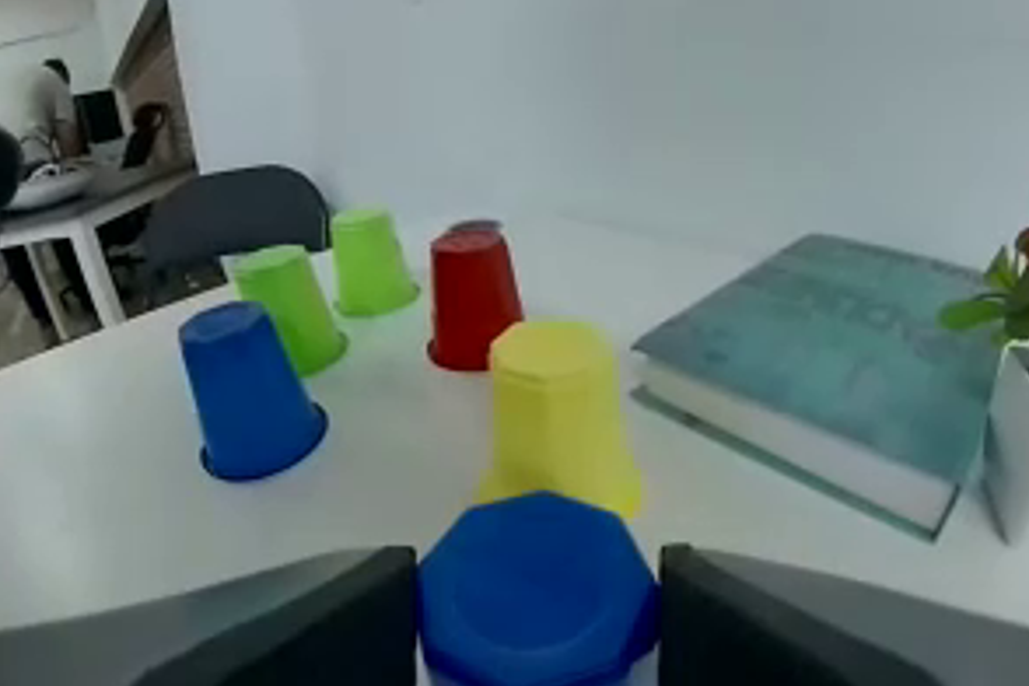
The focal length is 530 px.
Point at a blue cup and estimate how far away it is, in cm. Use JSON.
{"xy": [260, 421], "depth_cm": 24.6}
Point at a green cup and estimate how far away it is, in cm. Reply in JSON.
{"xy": [278, 278], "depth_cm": 31.9}
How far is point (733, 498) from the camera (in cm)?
21.8
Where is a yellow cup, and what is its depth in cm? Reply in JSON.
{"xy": [558, 404], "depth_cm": 18.9}
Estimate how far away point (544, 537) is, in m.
0.100
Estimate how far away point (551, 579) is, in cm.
9.4
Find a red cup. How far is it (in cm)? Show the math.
Position in the image: (470, 267)
Endpoints: (433, 296), (521, 299)
Apparent span = √((521 - 433)² + (299 - 296)²) = 88 px
Actual span ≈ 5.4 cm
Distance from the camera = focal length × actual span / apparent span = 530 × 5.4 / 88 = 32.5 cm
